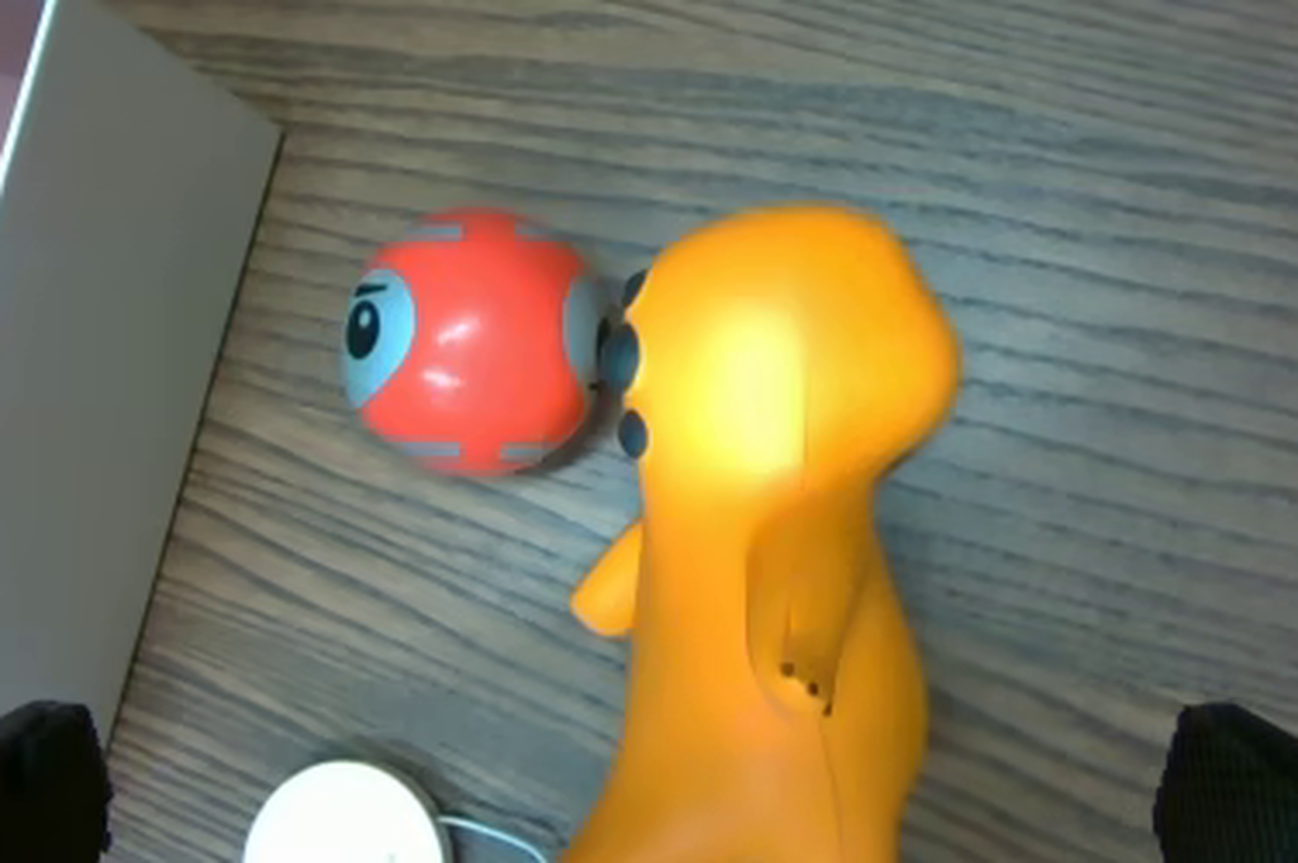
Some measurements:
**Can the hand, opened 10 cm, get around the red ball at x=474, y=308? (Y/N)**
Y

